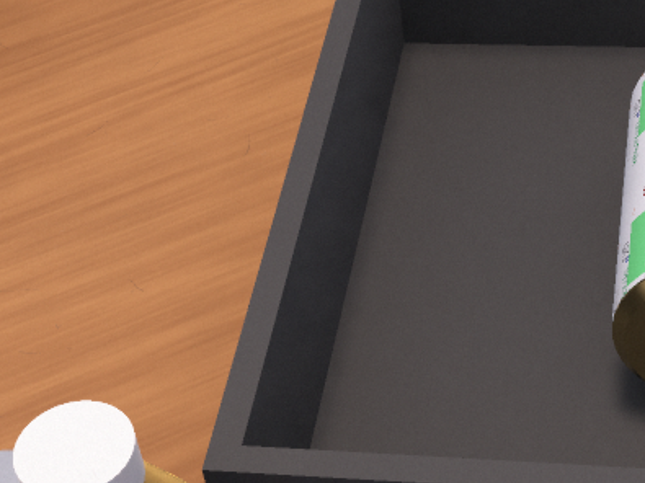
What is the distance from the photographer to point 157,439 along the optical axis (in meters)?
0.610

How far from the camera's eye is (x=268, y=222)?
683 millimetres

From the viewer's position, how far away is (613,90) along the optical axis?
711mm

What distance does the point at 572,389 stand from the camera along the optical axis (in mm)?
599

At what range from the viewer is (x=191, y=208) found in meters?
0.695
